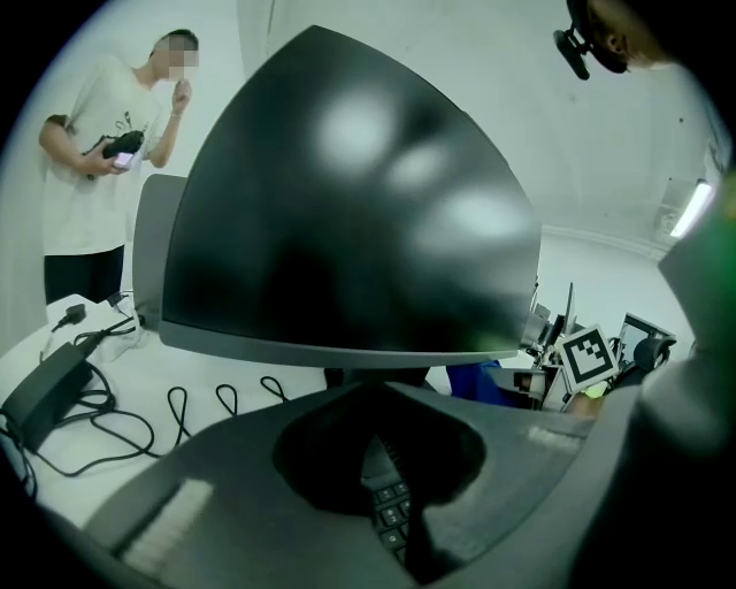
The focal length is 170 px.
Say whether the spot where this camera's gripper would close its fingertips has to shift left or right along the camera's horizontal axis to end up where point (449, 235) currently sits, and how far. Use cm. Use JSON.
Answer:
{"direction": "right", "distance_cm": 7.7}

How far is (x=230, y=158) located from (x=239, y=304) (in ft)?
0.334

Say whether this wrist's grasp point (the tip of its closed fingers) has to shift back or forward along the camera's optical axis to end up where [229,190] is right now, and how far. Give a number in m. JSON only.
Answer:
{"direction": "back", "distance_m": 0.024}

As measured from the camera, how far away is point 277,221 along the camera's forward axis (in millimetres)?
104

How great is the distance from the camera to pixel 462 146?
0.157m

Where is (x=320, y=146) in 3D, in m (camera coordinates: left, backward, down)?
(0.037, -0.104, -0.111)

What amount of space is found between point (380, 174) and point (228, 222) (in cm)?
12.1

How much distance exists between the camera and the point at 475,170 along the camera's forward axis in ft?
0.561

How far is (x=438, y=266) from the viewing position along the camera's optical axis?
17.3 centimetres

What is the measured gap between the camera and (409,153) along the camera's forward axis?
134mm

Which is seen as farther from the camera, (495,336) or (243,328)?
(495,336)

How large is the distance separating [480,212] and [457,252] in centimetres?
7.0

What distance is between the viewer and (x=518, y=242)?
23.9cm

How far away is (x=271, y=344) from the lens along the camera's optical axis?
0.358 ft

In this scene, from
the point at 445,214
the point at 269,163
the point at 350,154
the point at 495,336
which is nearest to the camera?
the point at 269,163

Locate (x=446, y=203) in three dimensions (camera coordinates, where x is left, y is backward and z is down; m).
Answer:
(-0.081, -0.163, -0.098)

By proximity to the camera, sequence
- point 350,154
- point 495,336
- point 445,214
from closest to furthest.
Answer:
point 350,154
point 445,214
point 495,336

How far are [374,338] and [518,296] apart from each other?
12.11 inches

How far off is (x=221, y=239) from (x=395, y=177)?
0.469ft

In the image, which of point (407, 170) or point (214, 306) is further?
point (407, 170)

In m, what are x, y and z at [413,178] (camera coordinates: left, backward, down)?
(-0.040, -0.141, -0.108)

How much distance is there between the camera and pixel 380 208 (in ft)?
0.442

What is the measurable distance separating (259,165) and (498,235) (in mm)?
288

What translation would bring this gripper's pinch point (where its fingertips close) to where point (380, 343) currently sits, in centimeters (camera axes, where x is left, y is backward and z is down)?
(-0.1, -4.6, -0.9)

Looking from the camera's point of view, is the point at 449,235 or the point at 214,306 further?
the point at 449,235

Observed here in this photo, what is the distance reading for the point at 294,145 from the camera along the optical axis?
0.315ft

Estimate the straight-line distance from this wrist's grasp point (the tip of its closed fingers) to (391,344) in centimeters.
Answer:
5.3
